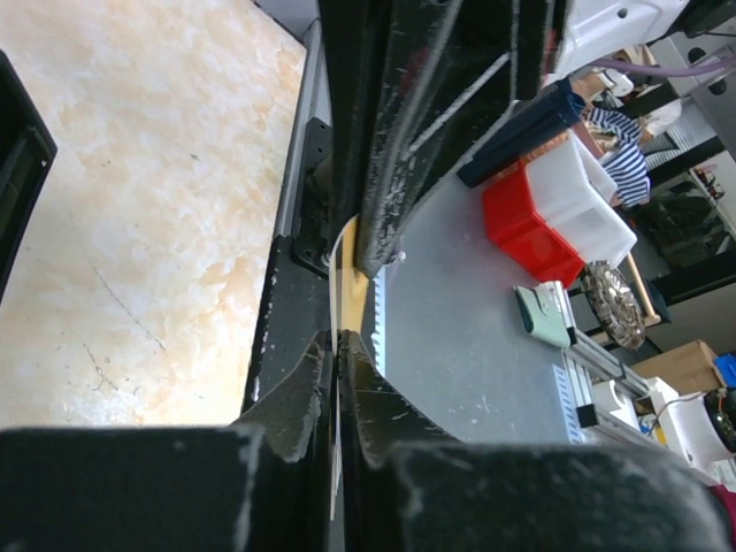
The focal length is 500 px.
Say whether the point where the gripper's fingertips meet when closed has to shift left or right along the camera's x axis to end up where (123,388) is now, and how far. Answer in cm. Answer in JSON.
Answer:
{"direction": "left", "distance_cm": 13.2}

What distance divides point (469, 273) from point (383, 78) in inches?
21.74

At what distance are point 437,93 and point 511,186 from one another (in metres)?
0.652

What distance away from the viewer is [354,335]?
140 mm

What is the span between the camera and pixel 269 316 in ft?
1.254

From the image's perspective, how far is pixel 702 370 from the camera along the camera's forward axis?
3263 mm

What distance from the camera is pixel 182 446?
0.105ft

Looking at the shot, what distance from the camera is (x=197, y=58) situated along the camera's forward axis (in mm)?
456

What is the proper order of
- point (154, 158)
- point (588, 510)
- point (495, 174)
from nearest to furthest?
point (588, 510) → point (154, 158) → point (495, 174)

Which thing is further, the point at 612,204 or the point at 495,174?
the point at 612,204

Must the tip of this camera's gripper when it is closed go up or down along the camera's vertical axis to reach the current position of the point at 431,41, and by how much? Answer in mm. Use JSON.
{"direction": "up", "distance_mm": 76}

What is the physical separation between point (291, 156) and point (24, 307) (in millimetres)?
297

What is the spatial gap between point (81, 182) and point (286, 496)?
335mm

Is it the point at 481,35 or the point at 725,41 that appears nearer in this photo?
the point at 481,35

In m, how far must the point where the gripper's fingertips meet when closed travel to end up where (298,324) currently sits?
0.257

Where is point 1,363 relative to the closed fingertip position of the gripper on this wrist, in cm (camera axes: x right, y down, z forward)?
(-17.7, 2.5, 9.0)

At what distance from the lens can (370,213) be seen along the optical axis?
14.0cm

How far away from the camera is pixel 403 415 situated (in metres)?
0.085

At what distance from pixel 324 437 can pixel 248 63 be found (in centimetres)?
52.1

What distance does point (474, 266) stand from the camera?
0.684m

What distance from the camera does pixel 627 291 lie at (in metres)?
2.049

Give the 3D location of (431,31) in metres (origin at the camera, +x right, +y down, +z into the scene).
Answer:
(0.015, -0.059, 0.121)

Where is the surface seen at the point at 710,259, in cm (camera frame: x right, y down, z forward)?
(273.8, -13.4, 413.6)

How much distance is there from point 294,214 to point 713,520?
0.436 meters

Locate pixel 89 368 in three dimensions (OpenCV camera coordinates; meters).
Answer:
(-0.158, 0.052, 0.269)

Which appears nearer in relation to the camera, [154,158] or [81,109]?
[81,109]

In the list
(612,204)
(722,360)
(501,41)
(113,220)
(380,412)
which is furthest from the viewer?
(722,360)
